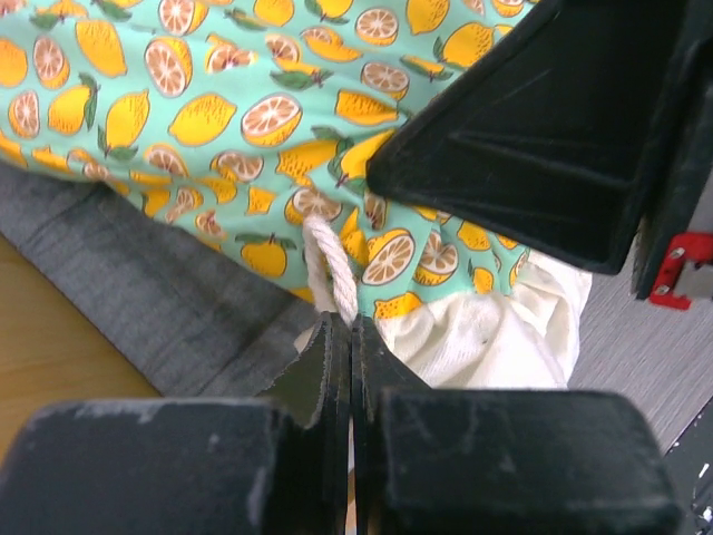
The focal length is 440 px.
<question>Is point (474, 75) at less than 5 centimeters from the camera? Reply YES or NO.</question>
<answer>NO</answer>
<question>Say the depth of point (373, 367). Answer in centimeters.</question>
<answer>9.4 centimeters</answer>
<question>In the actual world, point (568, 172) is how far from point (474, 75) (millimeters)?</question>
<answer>34 millimeters</answer>
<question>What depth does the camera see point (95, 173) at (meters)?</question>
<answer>0.185 meters</answer>
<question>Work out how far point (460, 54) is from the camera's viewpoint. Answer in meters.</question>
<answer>0.209 meters</answer>
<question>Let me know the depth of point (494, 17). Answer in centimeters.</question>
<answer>21.0 centimeters</answer>
